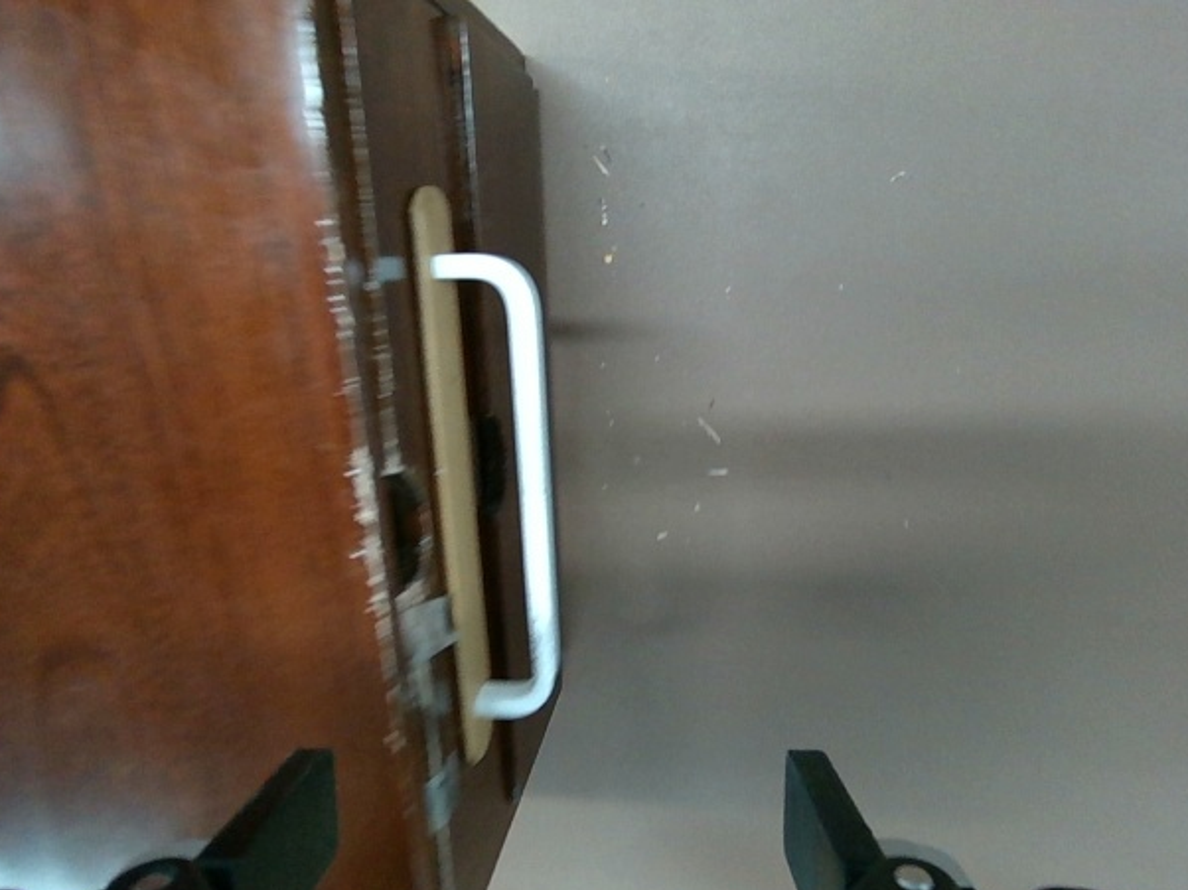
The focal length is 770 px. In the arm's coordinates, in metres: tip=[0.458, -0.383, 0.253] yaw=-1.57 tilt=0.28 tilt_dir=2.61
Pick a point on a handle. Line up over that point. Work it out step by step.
Handle: pixel (504, 699)
Where the gripper would land: (657, 442)
Error right in the image ≈ -0.043 m
Error up in the image ≈ -0.053 m
Image right, in the arm's axes = (cos(yaw), sin(yaw)) = (cos(-1.57), sin(-1.57)) = (0.001, -1.000)
Image up, in the arm's axes = (-sin(yaw), cos(yaw)) = (1.000, 0.001)
Move = error right × image right + error up × image up = -0.043 × (0.001, -1.000) + (-0.053) × (1.000, 0.001) = (-0.053, 0.043) m
New position = tip + move = (0.458, -0.383) + (-0.053, 0.043) = (0.405, -0.340) m
Length of the move = √((-0.053)² + 0.043²) = 0.068 m
Lined up already (within 0.02 m)? 0.068 ≥ 0.02, so no
